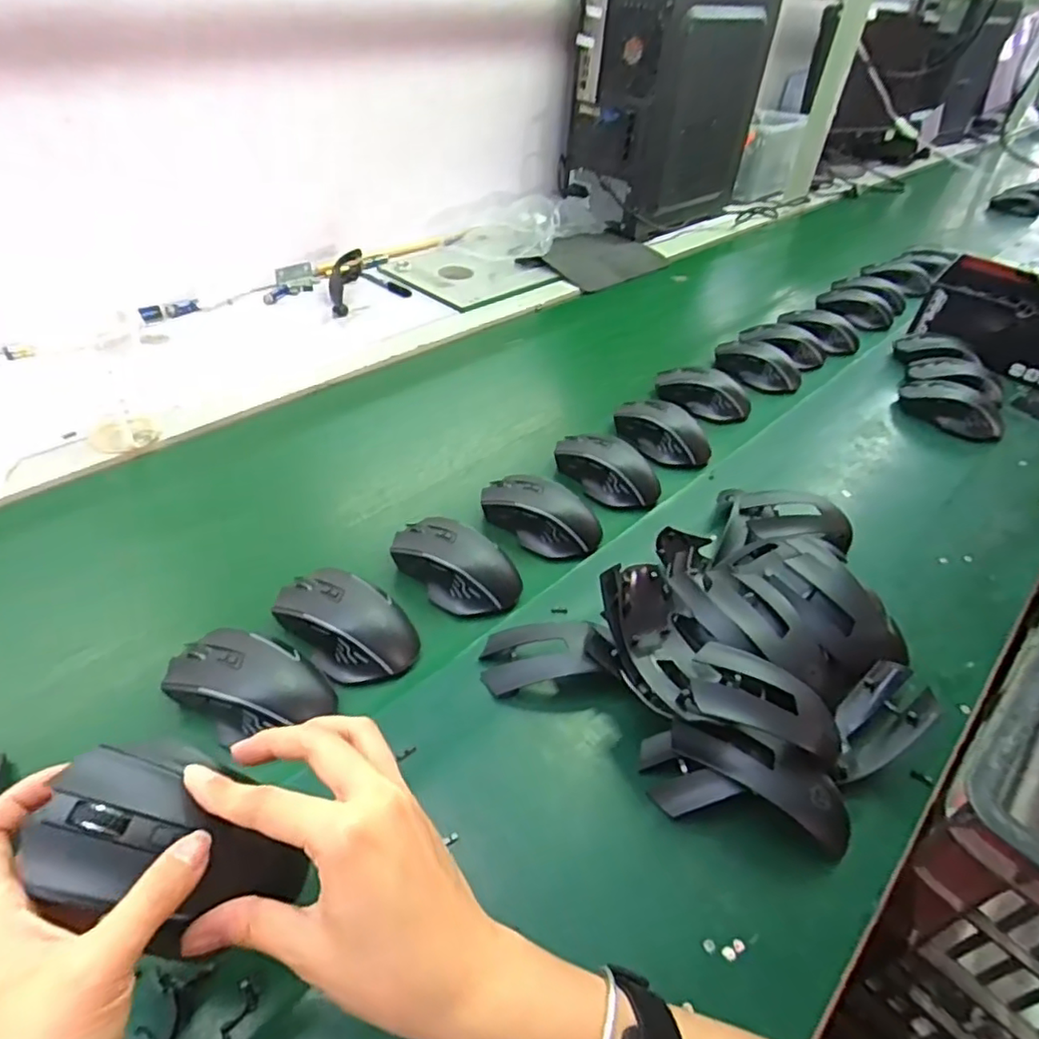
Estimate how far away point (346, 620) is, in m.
0.468
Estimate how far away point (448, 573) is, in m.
0.520
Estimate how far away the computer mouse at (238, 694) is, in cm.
43.9
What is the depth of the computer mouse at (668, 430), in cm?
72.0
